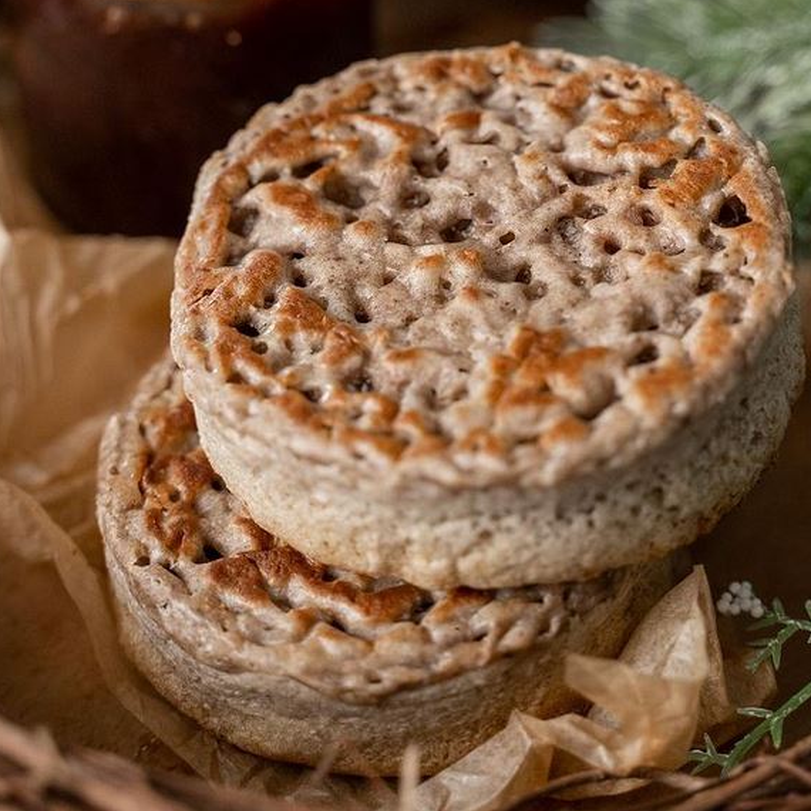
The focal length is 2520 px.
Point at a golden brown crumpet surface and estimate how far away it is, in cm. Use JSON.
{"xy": [481, 263], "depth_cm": 35.9}
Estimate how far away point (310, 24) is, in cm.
44.1
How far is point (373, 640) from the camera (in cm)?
34.9
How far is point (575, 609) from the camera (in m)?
0.352
